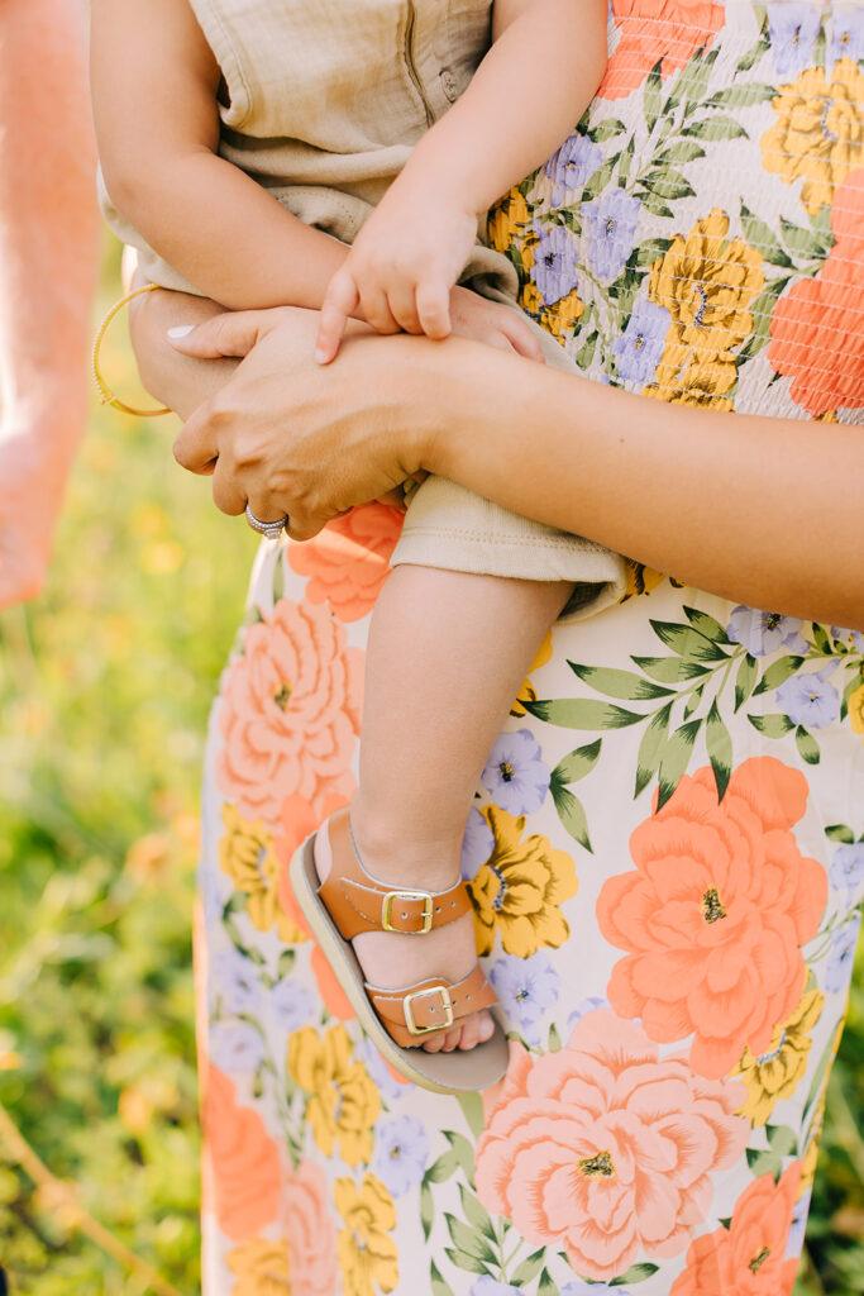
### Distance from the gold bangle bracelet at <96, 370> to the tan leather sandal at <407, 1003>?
29.7 centimeters.

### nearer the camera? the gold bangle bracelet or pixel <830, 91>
Pixel <830, 91>.

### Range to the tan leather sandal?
66.6 centimeters.

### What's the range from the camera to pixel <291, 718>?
74.3 centimeters.

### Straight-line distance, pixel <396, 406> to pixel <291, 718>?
16.8 centimeters.

